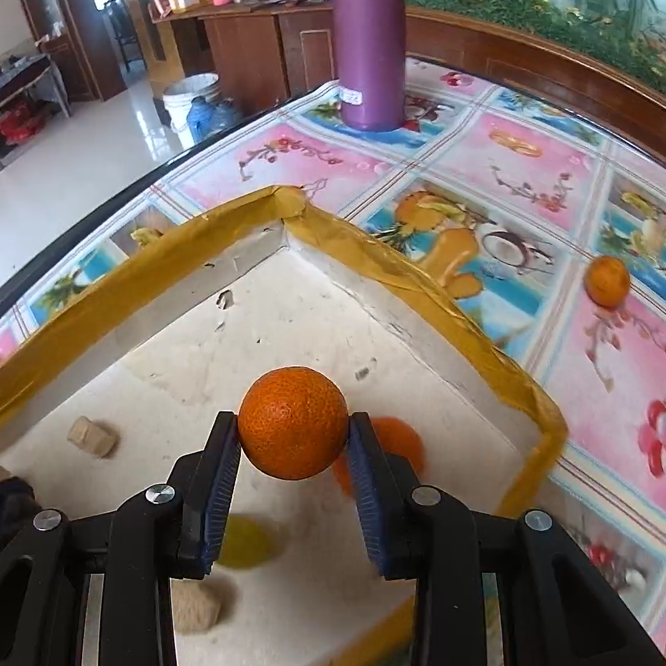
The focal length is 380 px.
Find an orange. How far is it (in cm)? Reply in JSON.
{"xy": [292, 414], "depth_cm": 10.7}
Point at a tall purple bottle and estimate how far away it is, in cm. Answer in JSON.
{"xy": [355, 4], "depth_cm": 22.5}
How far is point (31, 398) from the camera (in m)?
0.17
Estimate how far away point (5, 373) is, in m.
0.15
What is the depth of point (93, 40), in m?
2.44
